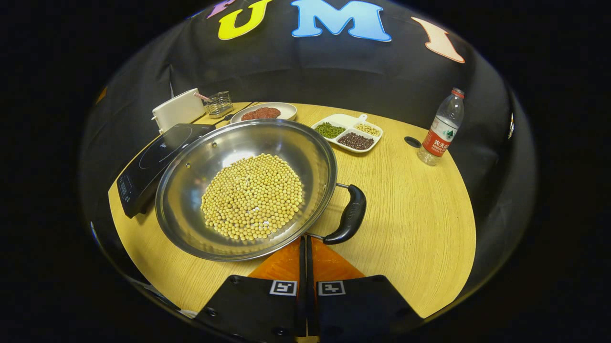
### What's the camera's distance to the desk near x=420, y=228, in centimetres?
That's 18.1 centimetres.

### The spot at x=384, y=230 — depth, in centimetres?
Around 19.0 centimetres.

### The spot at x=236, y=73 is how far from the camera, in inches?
The camera is 20.7 inches from the spot at x=236, y=73.

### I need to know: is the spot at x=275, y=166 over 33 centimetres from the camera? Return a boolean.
false

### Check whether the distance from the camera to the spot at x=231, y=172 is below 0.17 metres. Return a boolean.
false

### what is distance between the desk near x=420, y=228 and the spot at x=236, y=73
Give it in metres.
Straight line: 0.906 metres.

